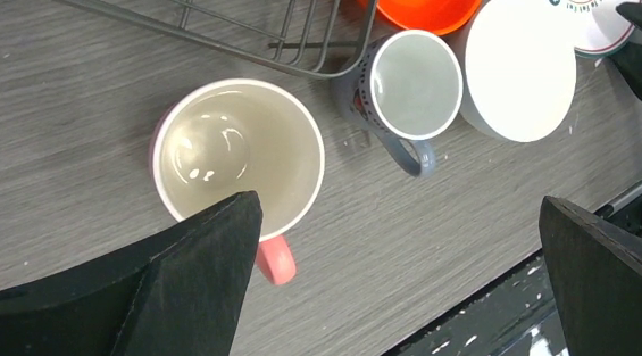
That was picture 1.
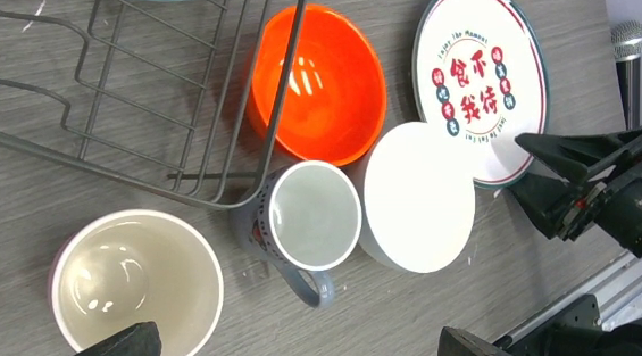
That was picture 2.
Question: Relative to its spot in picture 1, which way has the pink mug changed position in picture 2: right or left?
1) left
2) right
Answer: 1

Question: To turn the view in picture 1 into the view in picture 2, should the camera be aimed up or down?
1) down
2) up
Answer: 2

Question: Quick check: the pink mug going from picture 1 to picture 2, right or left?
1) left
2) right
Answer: 1

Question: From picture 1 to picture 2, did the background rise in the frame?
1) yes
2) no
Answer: 2

